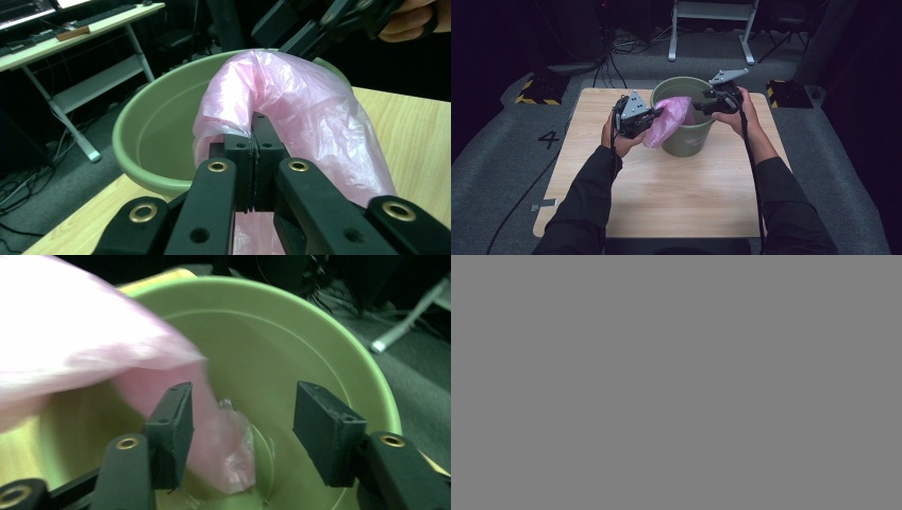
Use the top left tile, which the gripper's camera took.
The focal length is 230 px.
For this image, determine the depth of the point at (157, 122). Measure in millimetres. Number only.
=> 277
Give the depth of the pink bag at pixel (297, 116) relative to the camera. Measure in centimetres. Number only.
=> 12.2
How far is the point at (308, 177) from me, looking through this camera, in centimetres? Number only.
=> 6.7
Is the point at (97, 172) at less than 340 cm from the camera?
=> yes
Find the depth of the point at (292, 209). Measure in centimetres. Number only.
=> 6.3
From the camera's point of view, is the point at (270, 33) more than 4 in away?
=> yes
